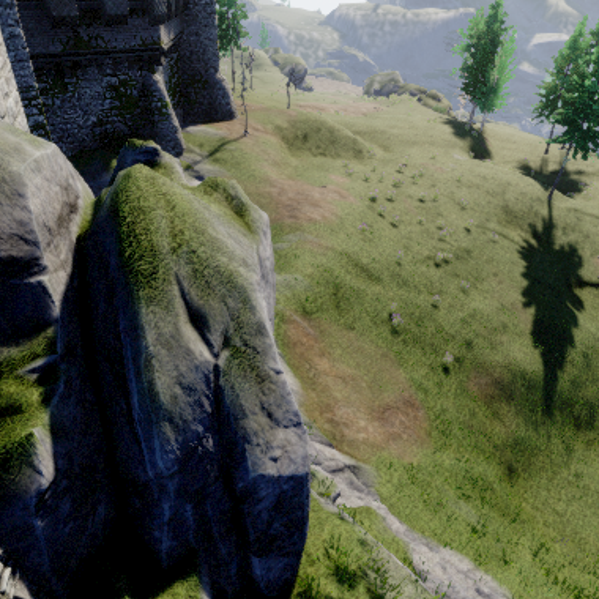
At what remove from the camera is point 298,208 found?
3190 cm

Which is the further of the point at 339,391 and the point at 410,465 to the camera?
the point at 339,391

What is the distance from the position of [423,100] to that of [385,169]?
3450cm

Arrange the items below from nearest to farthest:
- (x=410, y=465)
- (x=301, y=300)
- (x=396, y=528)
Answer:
(x=396, y=528)
(x=410, y=465)
(x=301, y=300)

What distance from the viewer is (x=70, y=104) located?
32.7 m

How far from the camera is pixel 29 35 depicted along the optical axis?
29438 millimetres

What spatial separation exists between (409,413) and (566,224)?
1065 inches

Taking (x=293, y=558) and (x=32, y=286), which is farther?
(x=293, y=558)

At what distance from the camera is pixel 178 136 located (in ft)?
122

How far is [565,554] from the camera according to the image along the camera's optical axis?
19.3 m

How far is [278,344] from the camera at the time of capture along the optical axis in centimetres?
2085

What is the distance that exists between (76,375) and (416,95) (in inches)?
3171

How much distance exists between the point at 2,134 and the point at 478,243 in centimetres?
3252

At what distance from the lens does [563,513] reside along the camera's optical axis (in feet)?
70.1

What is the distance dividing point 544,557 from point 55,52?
35228 millimetres

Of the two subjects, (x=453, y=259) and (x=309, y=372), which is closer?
(x=309, y=372)

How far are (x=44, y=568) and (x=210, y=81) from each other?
43.3m

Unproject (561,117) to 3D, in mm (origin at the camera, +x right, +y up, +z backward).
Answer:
(20798, 14238, -38909)

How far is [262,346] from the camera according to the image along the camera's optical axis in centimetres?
890

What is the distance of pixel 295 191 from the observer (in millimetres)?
34621

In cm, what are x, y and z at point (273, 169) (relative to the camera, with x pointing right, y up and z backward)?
(-166, 942, -3827)

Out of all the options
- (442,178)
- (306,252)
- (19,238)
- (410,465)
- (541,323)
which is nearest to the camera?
(19,238)

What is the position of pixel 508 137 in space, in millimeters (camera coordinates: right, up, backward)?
(25979, 19744, -61376)
